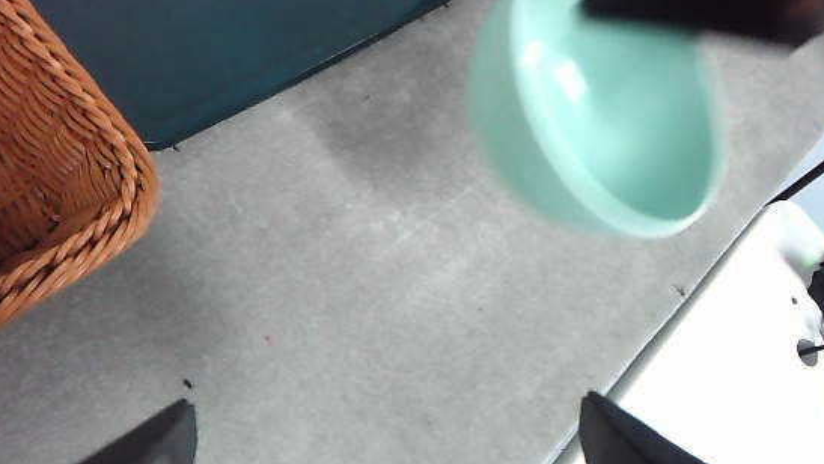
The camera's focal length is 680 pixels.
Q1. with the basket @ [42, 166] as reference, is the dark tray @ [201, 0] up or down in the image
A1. up

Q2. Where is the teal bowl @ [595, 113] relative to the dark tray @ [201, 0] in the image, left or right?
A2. right

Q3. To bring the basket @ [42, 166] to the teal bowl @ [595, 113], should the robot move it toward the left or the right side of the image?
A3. right

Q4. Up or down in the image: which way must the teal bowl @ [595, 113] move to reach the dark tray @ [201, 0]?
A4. up

